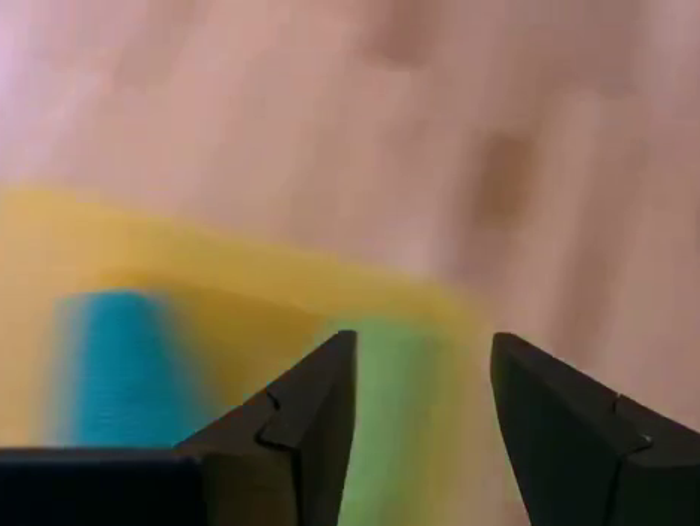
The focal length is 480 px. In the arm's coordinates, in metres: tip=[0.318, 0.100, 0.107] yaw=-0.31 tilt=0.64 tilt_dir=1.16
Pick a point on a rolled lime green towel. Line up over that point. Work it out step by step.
Rolled lime green towel: pixel (393, 403)
Where the gripper would land: (394, 387)
Offset right in the picture: about 0.000 m
Offset up in the picture: about -0.007 m
Picture right, in the arm's axes = (cos(yaw), sin(yaw)) = (cos(-0.31), sin(-0.31)) = (0.952, -0.305)
Picture up, in the arm's axes = (-sin(yaw), cos(yaw)) = (0.305, 0.952)
Move = offset right * picture right + offset up * picture up = 0.000 * (0.952, -0.305) + (-0.007) * (0.305, 0.952) = (-0.002, -0.007) m
Goal = tip + move = (0.318, 0.100) + (-0.002, -0.007) = (0.316, 0.093) m
Distance to move = sqrt((-0.002)^2 + (-0.007)^2) = 0.007 m
Lined up before the move (within 0.02 m)? 0.007 < 0.02, so yes
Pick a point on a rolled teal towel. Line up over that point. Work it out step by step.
Rolled teal towel: pixel (118, 373)
Where the gripper would land: (394, 387)
Offset right in the picture: about -0.107 m
Offset up in the picture: about 0.003 m
Picture right, in the arm's axes = (cos(yaw), sin(yaw)) = (cos(-0.31), sin(-0.31)) = (0.952, -0.305)
Picture up, in the arm's axes = (-sin(yaw), cos(yaw)) = (0.305, 0.952)
Move = offset right * picture right + offset up * picture up = -0.107 * (0.952, -0.305) + 0.003 * (0.305, 0.952) = (-0.101, 0.035) m
Goal = tip + move = (0.318, 0.100) + (-0.101, 0.035) = (0.217, 0.135) m
Distance to move = sqrt((-0.101)^2 + 0.035^2) = 0.107 m
Lined up before the move (within 0.02 m)? 0.107 >= 0.02, so no
